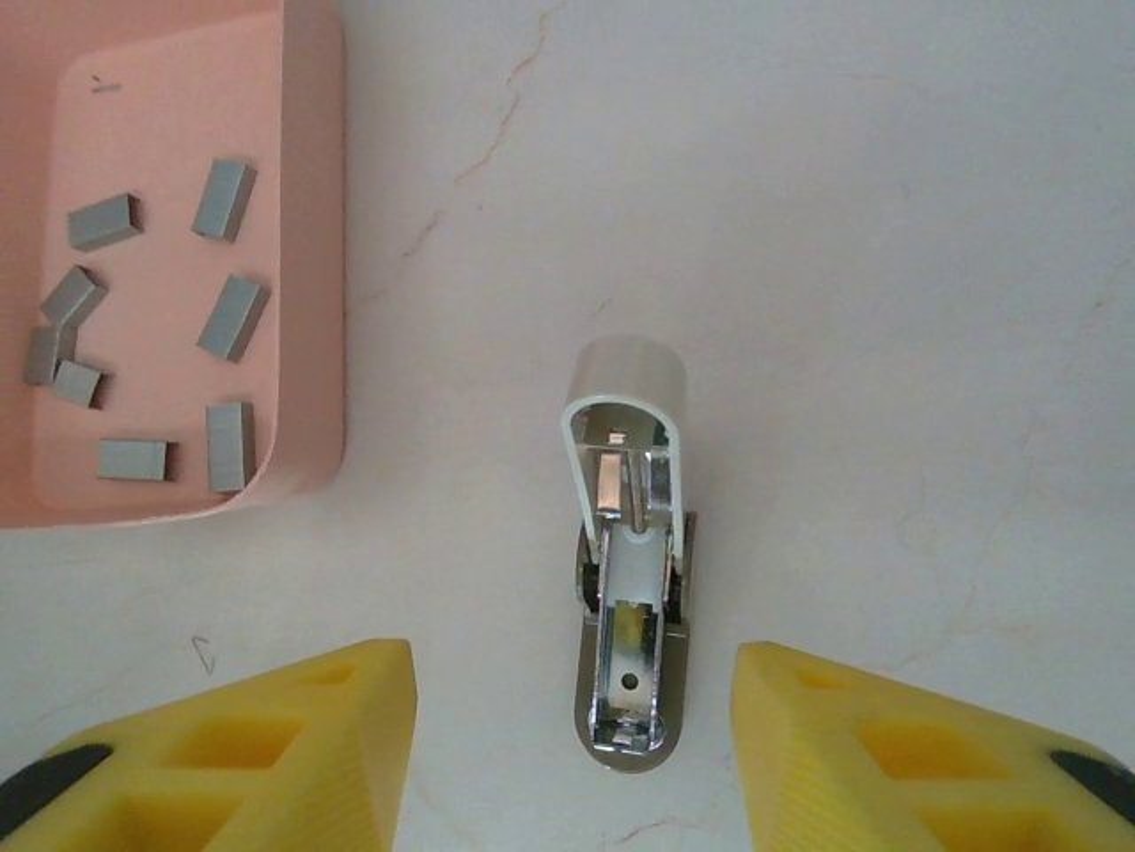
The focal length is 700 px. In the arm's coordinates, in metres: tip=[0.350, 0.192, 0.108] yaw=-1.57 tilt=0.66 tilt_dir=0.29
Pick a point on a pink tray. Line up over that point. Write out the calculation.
Pink tray: at (125, 93)
Going straight down, the gripper lands at: (640, 617)
Error right in the image ≈ -0.184 m
Error up in the image ≈ 0.174 m
Image right, in the arm's axes = (cos(yaw), sin(yaw)) = (cos(-1.57), sin(-1.57)) = (0.001, -1.000)
Image up, in the arm's axes = (-sin(yaw), cos(yaw)) = (1.000, 0.001)
Move = error right × image right + error up × image up = -0.184 × (0.001, -1.000) + 0.174 × (1.000, 0.001) = (0.174, 0.184) m
New position = tip + move = (0.350, 0.192) + (0.174, 0.184) = (0.524, 0.376) m
Length of the move = √(0.174² + 0.184²) = 0.253 m
Lined up before moving (within 0.02 m)? 0.253 ≥ 0.02, so no
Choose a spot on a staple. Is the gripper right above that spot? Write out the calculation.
Staple: at (231, 181)
Going straight down, the gripper lands at: (640, 617)
Error right in the image ≈ -0.134 m
Error up in the image ≈ 0.133 m
Image right, in the arm's axes = (cos(yaw), sin(yaw)) = (cos(-1.57), sin(-1.57)) = (0.001, -1.000)
Image up, in the arm's axes = (-sin(yaw), cos(yaw)) = (1.000, 0.001)
Move = error right × image right + error up × image up = -0.134 × (0.001, -1.000) + 0.133 × (1.000, 0.001) = (0.133, 0.134) m
New position = tip + move = (0.350, 0.192) + (0.133, 0.134) = (0.483, 0.326) m
Length of the move = √(0.133² + 0.134²) = 0.189 m
Lined up (within 0.02 m)? 0.189 ≥ 0.02, so no
